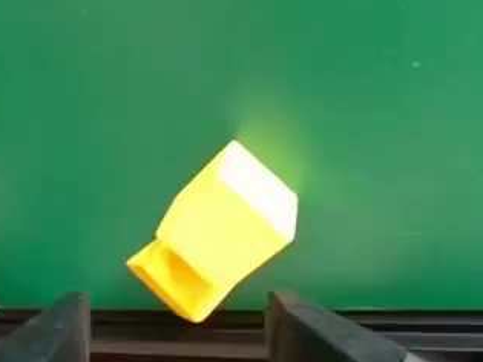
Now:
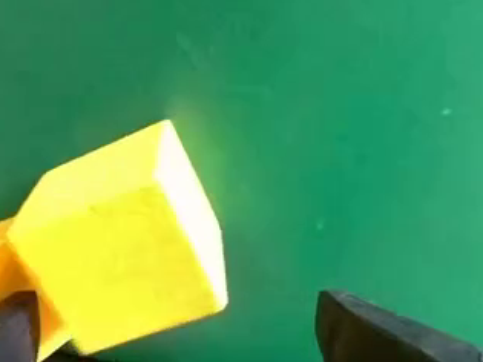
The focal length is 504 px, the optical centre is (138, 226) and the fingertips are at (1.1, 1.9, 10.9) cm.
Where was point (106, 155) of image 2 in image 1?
[205, 174]
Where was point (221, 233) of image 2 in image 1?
[297, 199]
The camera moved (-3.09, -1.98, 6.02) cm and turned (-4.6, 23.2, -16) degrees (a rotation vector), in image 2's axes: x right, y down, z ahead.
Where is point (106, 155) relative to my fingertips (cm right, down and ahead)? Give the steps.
In image 1: (205, 174)
Lens distortion: small
Corrected for the turn = (205, 174) rotated by (4.6, -23.2, 16) degrees = (18, 123)
Shift in x = 18 − 106 = -88 px
Pixels from centre = 18 − 138 = -120 px
Depth = (focal length × move right − pixels from centre × move ahead) ÷ shift = (504 × (-3.09) − (-120) × 6.02) ÷ (-88) = (-1557.36 − (-722.4)) ÷ (-88) = -834.96 ÷ (-88) = 9.5 cm
Right of the camera = (x − centre x) × depth ÷ focal length = (106 − 138) × 9.5 ÷ 504 = -0.6 cm
Down from the camera = (y − centre y) × depth ÷ focal length = (155 − 226) × 9.5 ÷ 504 = -1.3 cm
Offset = (right, down, depth) − fingertips = (-0.6, -1.3, 9.5) − (1.1, 1.9, 10.9) = (-1.7, -3.2, -1.4) cm
If I closed now, would that point be between the fingertips? no
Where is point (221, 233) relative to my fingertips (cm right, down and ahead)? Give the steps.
In image 1: (297, 199)
Lens distortion: small
Corrected for the turn = (297, 199) rotated by (4.6, -23.2, 16) degrees = (97, 176)
Shift in x = 97 − 221 = -124 px
Pixels from centre = 97 − 138 = -41 px
Depth = (focal length × move right − pixels from centre × move ahead) ÷ shift = (504 × (-3.09) − (-41) × 6.02) ÷ (-124) = (-1557.36 − (-246.82)) ÷ (-124) = -1310.54 ÷ (-124) = 10.6 cm
Right of the camera = (x − centre x) × depth ÷ focal length = (221 − 138) × 10.6 ÷ 504 = 1.7 cm
Down from the camera = (y − centre y) × depth ÷ focal length = (233 − 226) × 10.6 ÷ 504 = 0.1 cm
Offset = (right, down, depth) − fingertips = (1.7, 0.1, 10.6) − (1.1, 1.9, 10.9) = (0.6, -1.8, -0.3) cm
If I closed now, would that point be between the fingertips? maybe
